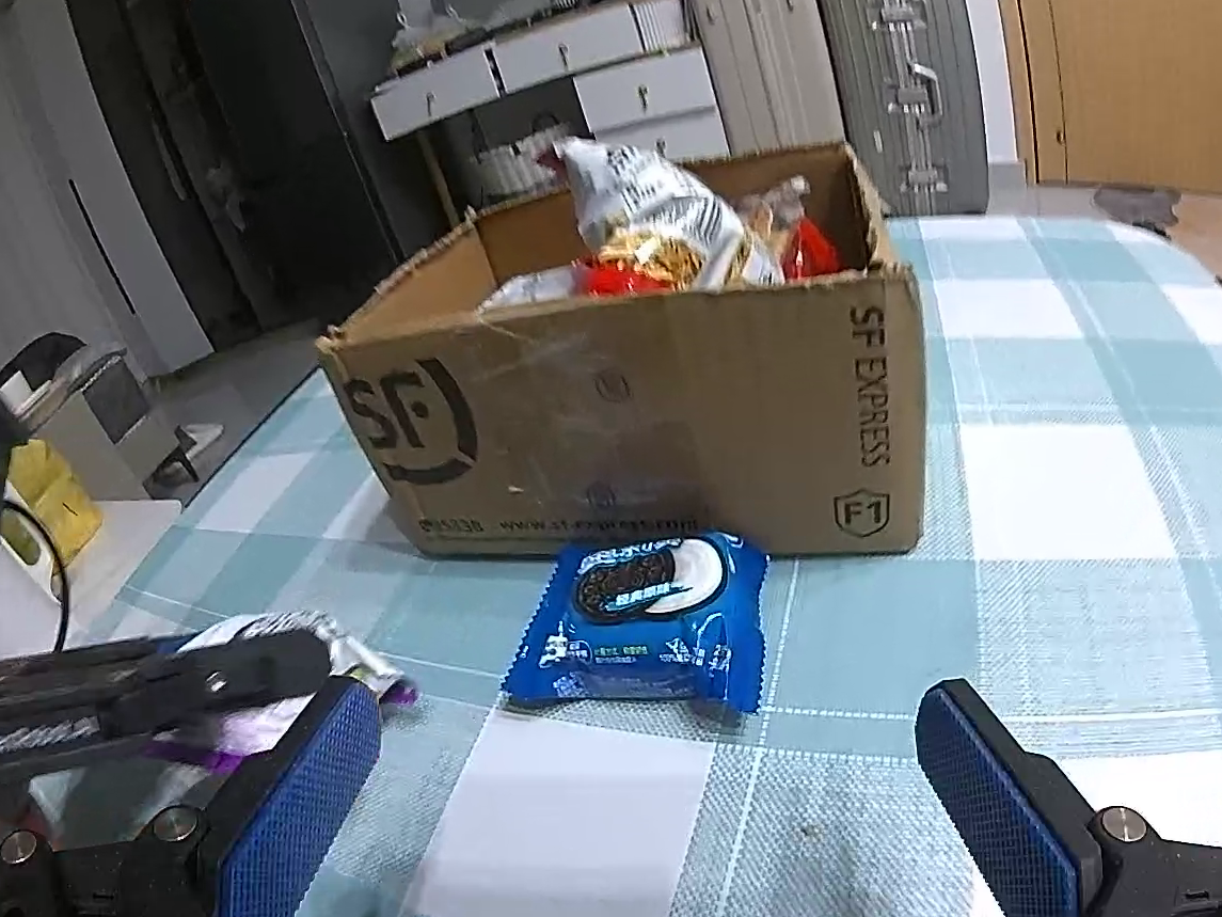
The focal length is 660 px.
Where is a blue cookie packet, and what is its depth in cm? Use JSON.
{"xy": [646, 620], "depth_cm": 18.1}
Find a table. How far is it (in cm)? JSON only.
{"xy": [1099, 449], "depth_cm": 21.2}
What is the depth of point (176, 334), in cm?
233.0
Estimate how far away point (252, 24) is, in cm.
130.9
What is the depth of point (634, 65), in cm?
135.9
